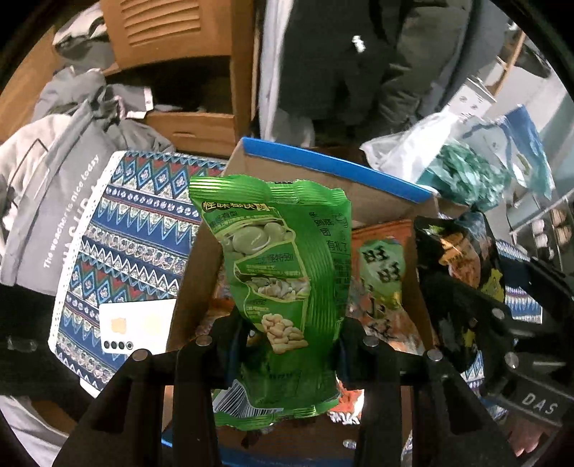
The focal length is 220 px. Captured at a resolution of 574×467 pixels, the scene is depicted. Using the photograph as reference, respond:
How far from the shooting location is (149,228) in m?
0.283

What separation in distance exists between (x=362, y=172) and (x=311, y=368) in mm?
193

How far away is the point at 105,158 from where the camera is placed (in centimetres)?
29.8

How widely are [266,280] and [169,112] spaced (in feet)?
2.534

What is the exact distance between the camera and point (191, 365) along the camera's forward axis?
2.41 inches

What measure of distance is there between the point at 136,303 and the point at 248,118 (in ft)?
2.018

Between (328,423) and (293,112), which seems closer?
(328,423)

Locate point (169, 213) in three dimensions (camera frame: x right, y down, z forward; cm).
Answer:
(-17.3, -4.2, 29.3)

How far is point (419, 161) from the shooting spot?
0.374 m

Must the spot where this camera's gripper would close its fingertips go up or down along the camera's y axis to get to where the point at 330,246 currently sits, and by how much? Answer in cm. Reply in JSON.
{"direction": "up", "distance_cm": 3.3}

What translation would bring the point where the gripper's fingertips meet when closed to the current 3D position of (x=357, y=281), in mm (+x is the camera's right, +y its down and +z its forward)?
(63, 0, 54)

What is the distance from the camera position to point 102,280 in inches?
9.65

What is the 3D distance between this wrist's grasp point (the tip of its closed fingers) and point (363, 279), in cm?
8.3

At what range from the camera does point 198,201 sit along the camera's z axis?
0.086 meters

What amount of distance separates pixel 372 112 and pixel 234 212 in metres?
0.464

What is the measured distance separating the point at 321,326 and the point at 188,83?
0.887 metres

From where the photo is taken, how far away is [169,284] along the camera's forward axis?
26.5 centimetres

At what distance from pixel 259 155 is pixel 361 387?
225mm

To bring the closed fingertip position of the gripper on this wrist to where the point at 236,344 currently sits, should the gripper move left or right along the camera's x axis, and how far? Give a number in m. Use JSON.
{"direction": "left", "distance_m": 0.019}

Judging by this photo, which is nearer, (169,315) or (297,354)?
(297,354)

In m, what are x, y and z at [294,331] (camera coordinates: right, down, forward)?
(0.003, 0.037, 0.086)

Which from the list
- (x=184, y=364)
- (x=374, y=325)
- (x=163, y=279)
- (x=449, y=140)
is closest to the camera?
(x=184, y=364)

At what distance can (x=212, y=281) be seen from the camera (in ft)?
0.718

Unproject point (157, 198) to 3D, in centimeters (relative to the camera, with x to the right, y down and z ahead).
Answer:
(-20.0, -6.7, 29.6)

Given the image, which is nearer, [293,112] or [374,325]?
[374,325]

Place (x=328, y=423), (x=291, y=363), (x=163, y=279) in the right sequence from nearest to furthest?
(x=291, y=363), (x=328, y=423), (x=163, y=279)

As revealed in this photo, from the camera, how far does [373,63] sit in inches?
12.00
